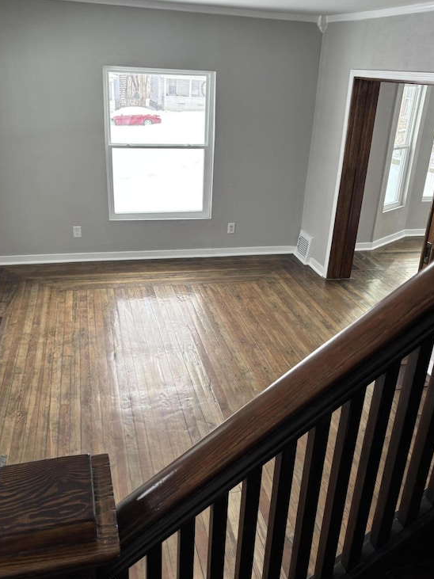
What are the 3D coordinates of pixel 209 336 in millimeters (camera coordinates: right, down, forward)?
(-64, 397, 4461)

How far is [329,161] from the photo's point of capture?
548cm

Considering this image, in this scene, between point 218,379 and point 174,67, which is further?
point 174,67

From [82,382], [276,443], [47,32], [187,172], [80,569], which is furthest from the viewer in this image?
[187,172]

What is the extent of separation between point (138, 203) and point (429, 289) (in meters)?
5.24

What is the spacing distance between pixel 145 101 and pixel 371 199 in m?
2.95

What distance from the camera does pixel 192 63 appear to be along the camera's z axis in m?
5.27

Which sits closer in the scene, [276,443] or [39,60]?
[276,443]

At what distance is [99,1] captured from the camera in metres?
4.78

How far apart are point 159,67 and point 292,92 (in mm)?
1471

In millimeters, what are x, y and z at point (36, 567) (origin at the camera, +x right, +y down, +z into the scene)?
(-219, 336, 645)

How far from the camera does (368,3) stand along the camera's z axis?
3950 millimetres

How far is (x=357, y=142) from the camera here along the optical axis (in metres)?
5.14

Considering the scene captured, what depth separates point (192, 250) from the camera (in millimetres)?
6096

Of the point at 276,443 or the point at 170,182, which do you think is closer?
the point at 276,443

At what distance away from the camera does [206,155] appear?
224 inches

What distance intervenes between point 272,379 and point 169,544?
1531 mm

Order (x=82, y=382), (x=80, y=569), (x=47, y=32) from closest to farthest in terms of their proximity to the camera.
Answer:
(x=80, y=569), (x=82, y=382), (x=47, y=32)

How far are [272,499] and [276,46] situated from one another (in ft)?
17.6

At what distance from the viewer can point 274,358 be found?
4165mm

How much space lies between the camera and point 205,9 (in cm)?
503

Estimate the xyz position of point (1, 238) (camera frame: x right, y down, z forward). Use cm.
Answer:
(-228, -55, 553)

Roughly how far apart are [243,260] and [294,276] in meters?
0.71
